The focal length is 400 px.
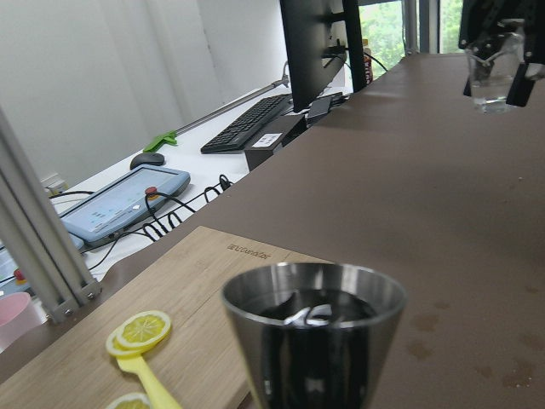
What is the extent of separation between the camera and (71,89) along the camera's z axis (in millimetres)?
2386

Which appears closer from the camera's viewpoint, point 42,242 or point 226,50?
point 42,242

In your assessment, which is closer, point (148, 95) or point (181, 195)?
point (181, 195)

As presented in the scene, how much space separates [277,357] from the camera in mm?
89

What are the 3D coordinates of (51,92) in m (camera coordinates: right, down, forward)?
(-1.291, -0.667, 2.303)

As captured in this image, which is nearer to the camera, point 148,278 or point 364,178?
point 148,278

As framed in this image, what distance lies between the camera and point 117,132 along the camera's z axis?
2646 millimetres

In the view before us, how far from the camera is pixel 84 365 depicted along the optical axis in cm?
41.6

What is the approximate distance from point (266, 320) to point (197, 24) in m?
2.38

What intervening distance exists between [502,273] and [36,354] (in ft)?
1.76

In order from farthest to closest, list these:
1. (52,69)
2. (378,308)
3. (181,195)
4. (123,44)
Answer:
(123,44) → (52,69) → (181,195) → (378,308)

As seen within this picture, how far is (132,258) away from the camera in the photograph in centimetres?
59.1

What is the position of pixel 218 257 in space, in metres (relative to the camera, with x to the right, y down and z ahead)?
(-0.073, 0.068, 0.527)

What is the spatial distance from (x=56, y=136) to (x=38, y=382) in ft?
7.55

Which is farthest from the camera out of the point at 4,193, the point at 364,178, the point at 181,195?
the point at 181,195

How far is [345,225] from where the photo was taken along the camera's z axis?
0.56 m

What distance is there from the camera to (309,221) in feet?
1.94

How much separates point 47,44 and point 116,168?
1490 mm

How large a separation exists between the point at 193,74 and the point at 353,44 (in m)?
1.55

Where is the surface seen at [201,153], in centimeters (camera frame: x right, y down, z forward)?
(-21.7, -16.1, 120.0)

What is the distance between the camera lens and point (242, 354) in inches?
3.88

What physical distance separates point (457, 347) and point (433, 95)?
71.7 centimetres

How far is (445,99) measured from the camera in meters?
0.89
